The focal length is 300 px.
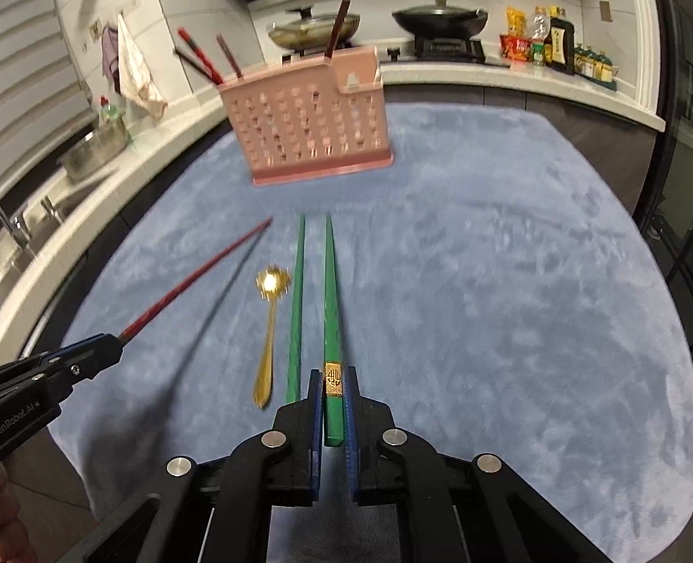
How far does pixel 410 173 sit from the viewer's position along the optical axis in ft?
1.102

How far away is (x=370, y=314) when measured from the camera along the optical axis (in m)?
0.217

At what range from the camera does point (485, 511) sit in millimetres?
49

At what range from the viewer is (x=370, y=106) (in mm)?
301

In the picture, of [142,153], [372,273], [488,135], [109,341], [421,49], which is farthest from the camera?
[421,49]

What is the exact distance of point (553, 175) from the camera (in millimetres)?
305

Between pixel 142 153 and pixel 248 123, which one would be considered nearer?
pixel 248 123

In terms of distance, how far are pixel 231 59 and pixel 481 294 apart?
39.6 centimetres

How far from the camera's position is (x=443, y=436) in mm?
151

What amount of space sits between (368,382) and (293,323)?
0.073m

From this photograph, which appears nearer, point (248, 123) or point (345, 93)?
point (345, 93)

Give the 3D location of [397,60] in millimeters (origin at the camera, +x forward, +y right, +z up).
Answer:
(710, 153, 644)

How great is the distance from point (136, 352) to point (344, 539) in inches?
9.42

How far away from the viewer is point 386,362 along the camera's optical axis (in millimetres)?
190

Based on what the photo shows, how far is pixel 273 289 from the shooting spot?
9.43 inches

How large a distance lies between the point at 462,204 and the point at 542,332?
6.08 inches

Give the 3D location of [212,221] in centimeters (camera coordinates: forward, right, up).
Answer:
(34.7, -16.4, 7.6)

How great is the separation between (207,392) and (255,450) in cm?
15.3

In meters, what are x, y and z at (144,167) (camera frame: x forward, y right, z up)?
(0.464, -0.384, 0.228)

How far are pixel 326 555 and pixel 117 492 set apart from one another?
6.80 inches

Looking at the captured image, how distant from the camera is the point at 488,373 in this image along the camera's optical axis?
170mm

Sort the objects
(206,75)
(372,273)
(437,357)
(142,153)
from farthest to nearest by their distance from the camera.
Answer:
(142,153), (206,75), (372,273), (437,357)
